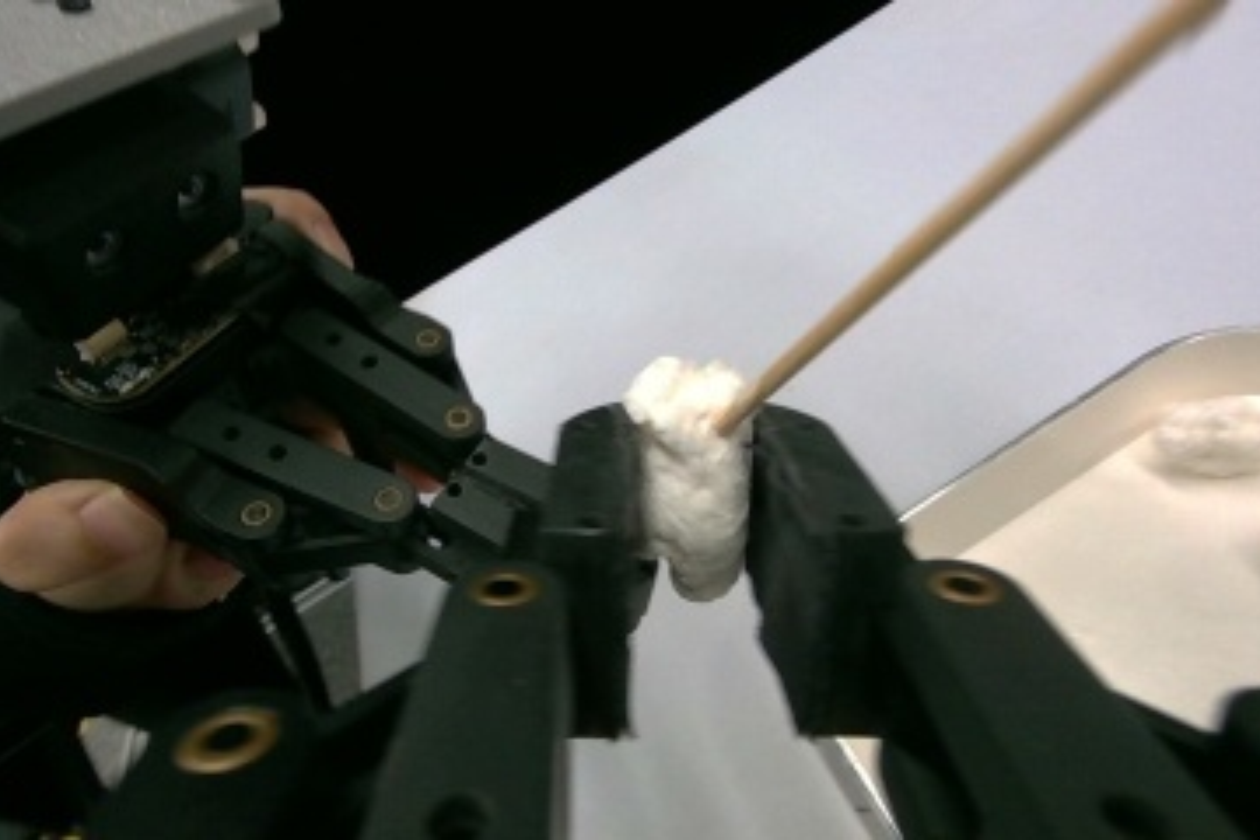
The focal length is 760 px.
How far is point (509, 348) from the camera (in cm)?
37.8
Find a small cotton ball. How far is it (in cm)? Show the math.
Location: (1212, 435)
Edges: (1212, 400), (1212, 477)
Size in the image = 477 - 400 = 77 px
Real size ≈ 1.8 cm
Depth = focal length * real size / size in the image = 760 * 1.8 / 77 = 17.8 cm
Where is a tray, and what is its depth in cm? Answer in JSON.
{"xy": [1139, 544], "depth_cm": 17.8}
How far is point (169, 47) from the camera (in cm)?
11.3
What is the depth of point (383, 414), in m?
0.151
